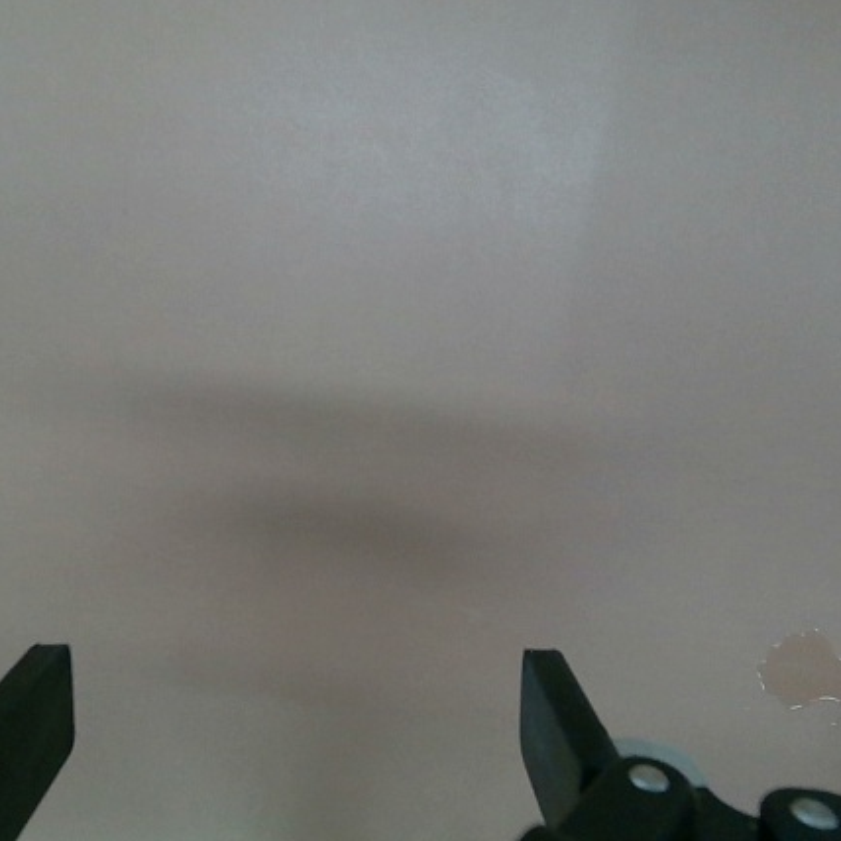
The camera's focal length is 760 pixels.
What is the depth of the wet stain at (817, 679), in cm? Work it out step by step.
Actual size ≈ 5.1 cm
Opposite edges: (793, 708), (838, 656)
Size in the image = sqrt((838 - 793)^2 + (708 - 656)^2) = 69 px
Distance from the camera = focal length * actual size / size in the image = 760 * 5.1 / 69 = 56.2 cm
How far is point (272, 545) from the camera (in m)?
0.559
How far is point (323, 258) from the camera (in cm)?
52.2
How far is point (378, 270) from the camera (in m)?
0.522
